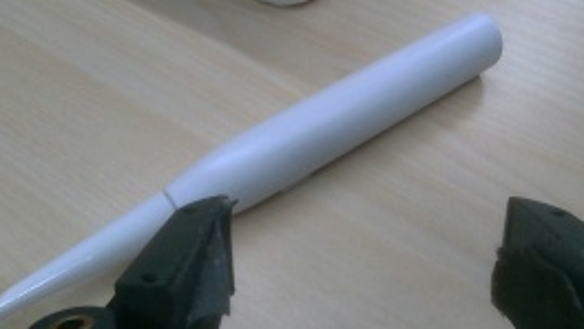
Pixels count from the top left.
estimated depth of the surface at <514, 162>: 18 centimeters
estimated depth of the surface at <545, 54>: 22 centimeters
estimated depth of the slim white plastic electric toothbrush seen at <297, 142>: 17 centimeters
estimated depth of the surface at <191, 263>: 7 centimeters
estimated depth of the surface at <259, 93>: 21 centimeters
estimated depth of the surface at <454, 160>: 18 centimeters
